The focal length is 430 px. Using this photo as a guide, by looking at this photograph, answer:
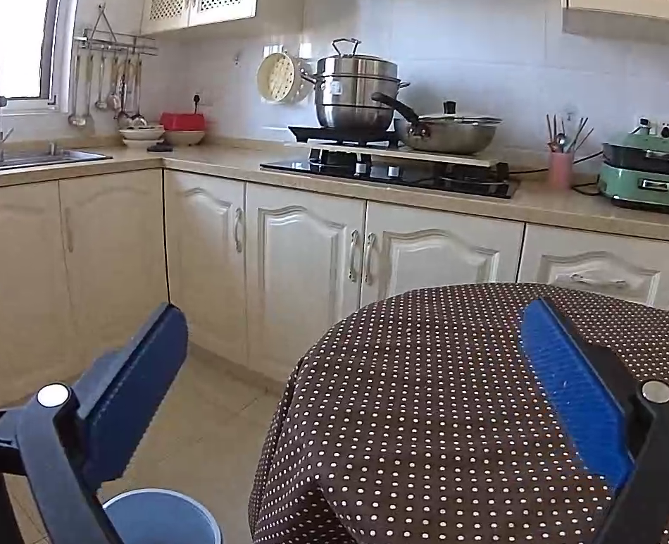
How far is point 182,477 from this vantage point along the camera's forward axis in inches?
42.90

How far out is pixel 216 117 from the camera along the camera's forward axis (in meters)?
2.015

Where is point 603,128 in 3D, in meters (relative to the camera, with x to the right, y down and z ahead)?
(0.912, -0.446, 1.212)

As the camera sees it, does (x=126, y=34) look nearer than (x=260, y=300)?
No

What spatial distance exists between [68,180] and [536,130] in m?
1.551

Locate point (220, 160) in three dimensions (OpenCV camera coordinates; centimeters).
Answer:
(-40.8, -38.3, 146.7)

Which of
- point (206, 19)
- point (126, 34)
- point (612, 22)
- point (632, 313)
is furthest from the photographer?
point (126, 34)

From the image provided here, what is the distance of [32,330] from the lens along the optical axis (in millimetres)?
1130

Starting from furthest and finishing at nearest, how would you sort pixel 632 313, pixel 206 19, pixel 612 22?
pixel 206 19
pixel 612 22
pixel 632 313

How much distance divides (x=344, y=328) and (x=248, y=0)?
4.686 ft

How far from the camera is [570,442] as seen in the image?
0.324 m

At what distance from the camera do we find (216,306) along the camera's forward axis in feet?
4.998

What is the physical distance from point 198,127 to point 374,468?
1994 mm

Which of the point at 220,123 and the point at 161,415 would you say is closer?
the point at 161,415

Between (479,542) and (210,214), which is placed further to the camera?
(210,214)

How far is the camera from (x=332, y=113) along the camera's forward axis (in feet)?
4.412

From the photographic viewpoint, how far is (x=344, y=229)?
1171 mm

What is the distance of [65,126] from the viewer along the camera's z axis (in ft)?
5.118

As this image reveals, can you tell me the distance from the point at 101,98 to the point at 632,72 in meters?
2.184

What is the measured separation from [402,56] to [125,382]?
165.9cm

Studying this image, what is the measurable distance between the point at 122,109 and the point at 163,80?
286mm

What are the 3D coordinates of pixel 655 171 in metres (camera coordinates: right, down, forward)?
(0.786, -0.205, 0.833)

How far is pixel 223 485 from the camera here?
1.089 metres
